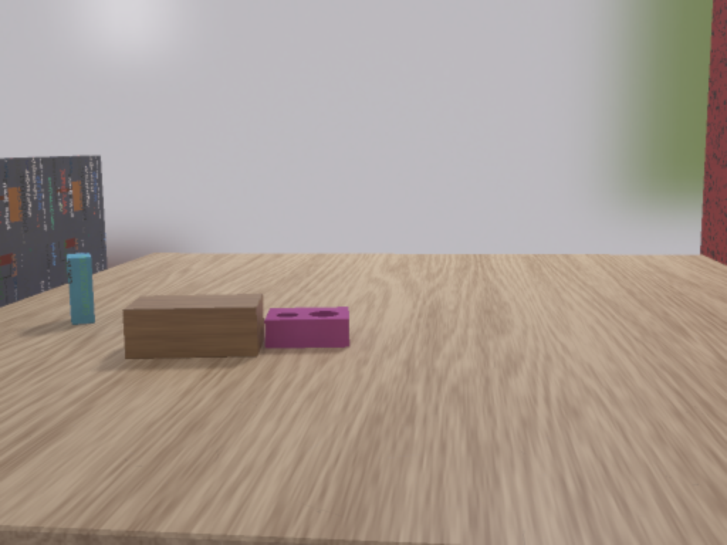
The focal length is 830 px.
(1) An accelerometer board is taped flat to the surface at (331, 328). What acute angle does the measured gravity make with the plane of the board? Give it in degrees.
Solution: Around 0 degrees
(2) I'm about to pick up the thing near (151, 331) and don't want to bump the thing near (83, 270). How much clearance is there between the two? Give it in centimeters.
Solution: Around 11.9 cm
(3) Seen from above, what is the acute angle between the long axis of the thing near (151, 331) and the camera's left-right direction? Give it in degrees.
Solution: Around 2 degrees
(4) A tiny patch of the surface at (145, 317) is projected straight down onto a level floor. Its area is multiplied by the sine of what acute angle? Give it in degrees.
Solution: Around 2 degrees
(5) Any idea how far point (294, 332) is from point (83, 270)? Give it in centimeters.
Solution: Around 27.6 cm
